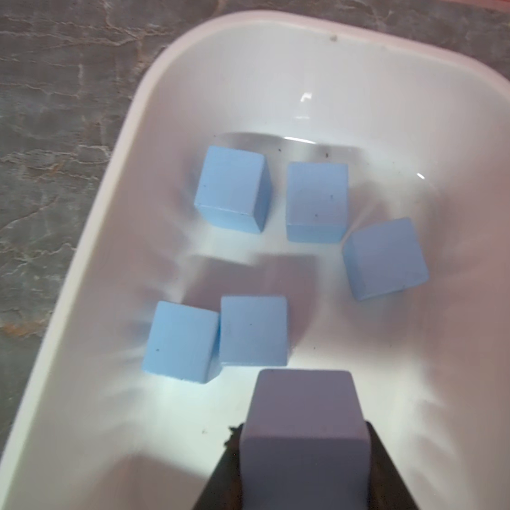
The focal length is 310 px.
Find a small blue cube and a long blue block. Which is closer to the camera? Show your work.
Small blue cube: at (232, 201), depth ≈ 14.5 cm
Long blue block: at (305, 441), depth ≈ 7.0 cm
Depths: 7.0 < 14.5
Answer: long blue block
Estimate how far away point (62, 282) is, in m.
0.17
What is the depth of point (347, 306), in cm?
16.9
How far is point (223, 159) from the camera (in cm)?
14.9
